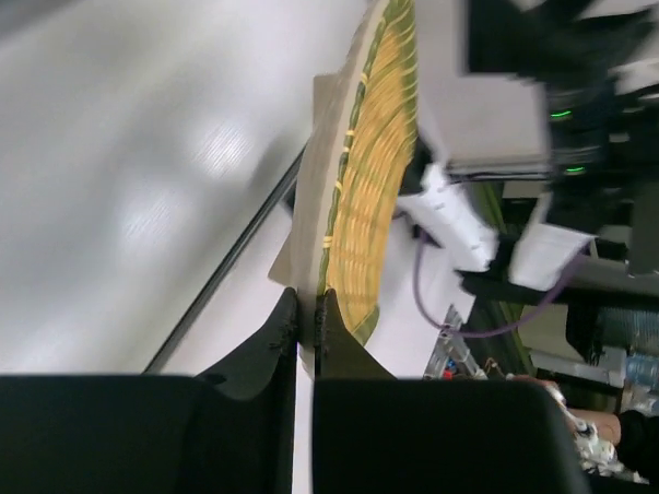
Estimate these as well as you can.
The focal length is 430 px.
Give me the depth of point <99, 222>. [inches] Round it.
around 15 inches
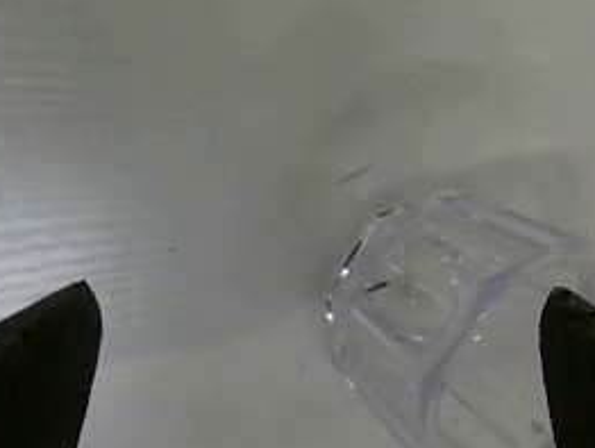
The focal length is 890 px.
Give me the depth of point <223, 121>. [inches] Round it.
around 8 inches
